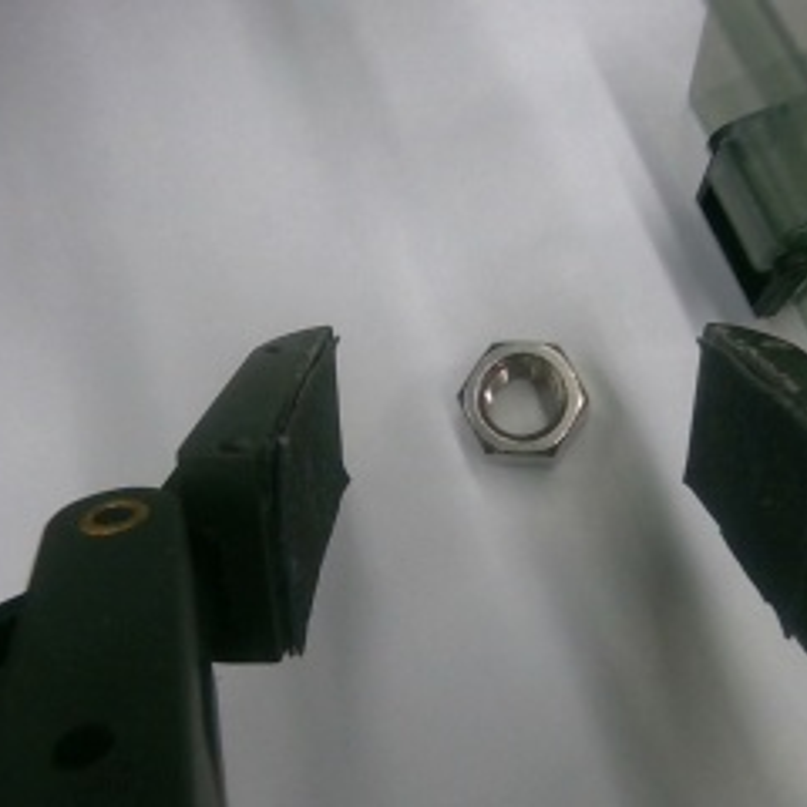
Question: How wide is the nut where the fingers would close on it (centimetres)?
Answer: 2.2 cm.

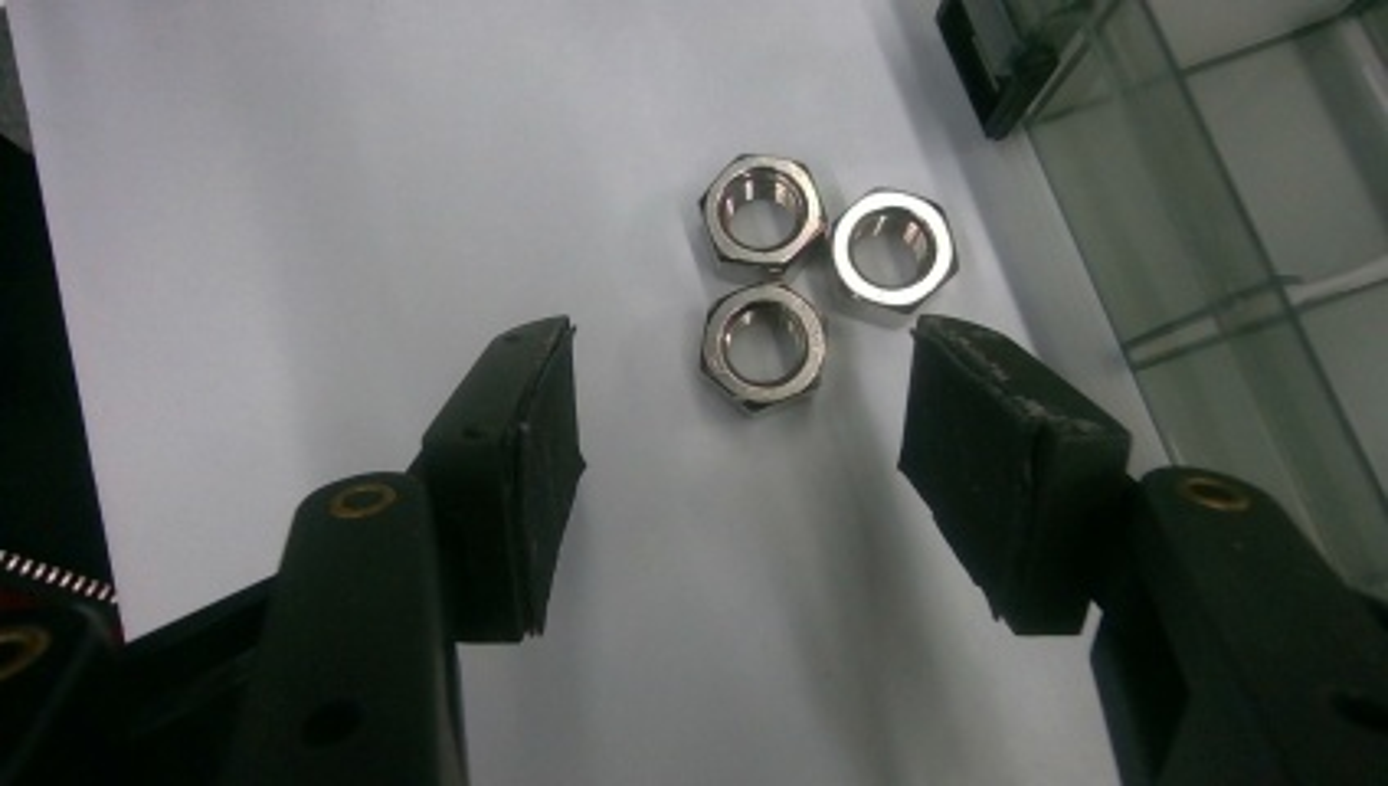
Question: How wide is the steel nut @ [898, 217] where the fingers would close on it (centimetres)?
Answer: 2.0 cm.

